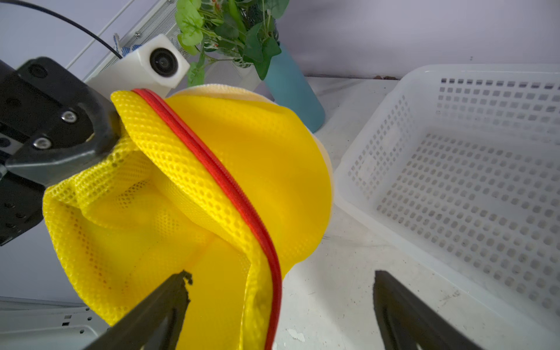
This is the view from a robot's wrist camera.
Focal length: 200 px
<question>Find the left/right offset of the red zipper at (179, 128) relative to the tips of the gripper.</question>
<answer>Roughly 4.4 cm left.</answer>
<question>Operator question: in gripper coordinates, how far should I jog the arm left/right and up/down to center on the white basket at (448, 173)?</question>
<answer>Shift 28.0 cm right and 5.9 cm down.</answer>
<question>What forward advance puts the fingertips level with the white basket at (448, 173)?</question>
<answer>22.6 cm ahead.</answer>
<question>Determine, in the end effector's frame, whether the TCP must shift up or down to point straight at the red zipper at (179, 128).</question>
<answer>Move the gripper up.</answer>
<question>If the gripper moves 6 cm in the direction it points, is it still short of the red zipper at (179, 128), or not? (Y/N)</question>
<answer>N</answer>
